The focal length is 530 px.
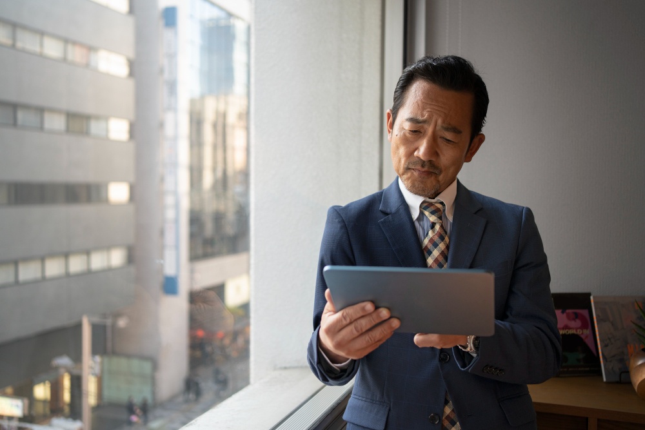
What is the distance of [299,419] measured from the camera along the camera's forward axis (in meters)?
1.83

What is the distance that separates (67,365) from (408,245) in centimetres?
85

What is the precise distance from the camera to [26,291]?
1.08 metres

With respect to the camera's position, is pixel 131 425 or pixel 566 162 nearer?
pixel 131 425

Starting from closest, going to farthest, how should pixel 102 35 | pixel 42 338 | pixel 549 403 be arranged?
pixel 42 338 → pixel 102 35 → pixel 549 403

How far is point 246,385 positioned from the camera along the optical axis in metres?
2.25

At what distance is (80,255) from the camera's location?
131 centimetres

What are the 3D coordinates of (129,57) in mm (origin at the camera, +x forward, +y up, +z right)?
(1640, 490, -597)

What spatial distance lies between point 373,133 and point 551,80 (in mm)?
781

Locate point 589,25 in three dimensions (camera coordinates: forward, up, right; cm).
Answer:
(218, 78, 110)

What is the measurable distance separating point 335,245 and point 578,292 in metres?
1.42

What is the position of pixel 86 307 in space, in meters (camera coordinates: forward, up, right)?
(1.30, -0.23, -0.58)

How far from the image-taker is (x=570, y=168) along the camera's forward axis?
2.22 meters

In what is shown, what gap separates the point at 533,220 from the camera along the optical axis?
4.37 ft

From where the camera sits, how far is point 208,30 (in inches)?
86.7

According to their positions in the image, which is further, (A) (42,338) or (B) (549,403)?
(B) (549,403)

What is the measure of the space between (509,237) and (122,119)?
1152 mm

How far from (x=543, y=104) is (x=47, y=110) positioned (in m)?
1.89

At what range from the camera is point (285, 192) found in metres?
2.37

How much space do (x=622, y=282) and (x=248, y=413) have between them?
1.59m

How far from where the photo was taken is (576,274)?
2234 mm

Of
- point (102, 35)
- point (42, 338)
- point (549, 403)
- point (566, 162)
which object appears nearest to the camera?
point (42, 338)

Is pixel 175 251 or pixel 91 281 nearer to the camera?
pixel 91 281
